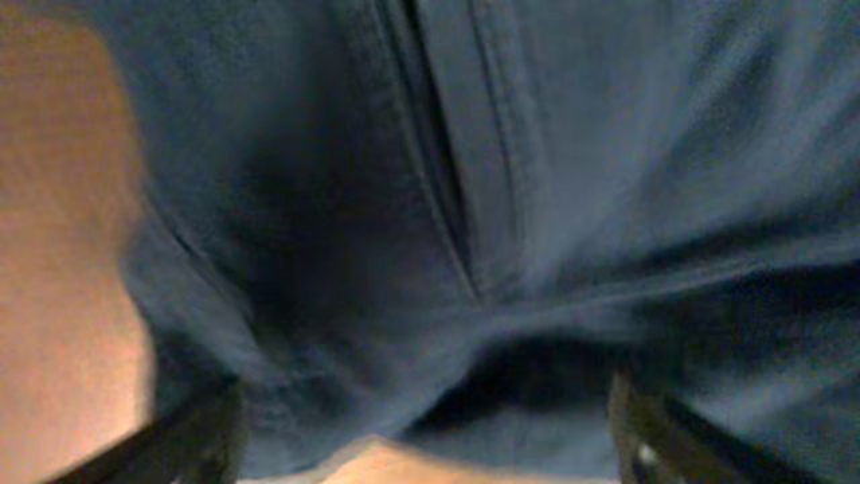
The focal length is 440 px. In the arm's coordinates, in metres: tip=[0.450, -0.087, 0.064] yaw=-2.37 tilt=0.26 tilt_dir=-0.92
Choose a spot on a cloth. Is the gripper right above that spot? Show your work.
Cloth: pixel (503, 196)
Spot straight below the gripper: (423, 284)
Gap right in the picture ≈ 0.031 m
Gap up in the picture ≈ 0.036 m
Picture right, in the arm's axes = (cos(yaw), sin(yaw)) = (cos(-2.37), sin(-2.37)) = (-0.717, -0.697)
Picture up, in the arm's axes = (-sin(yaw), cos(yaw)) = (0.697, -0.717)
Move = gap right × picture right + gap up × picture up = 0.031 × (-0.717, -0.697) + 0.036 × (0.697, -0.717) = (0.003, -0.047) m
New position = tip + move = (0.450, -0.087) + (0.003, -0.047) = (0.453, -0.134) m
Distance to move = √(0.003² + (-0.047)²) = 0.047 m
Lined up (within 0.02 m)? 0.047 ≥ 0.02, so no
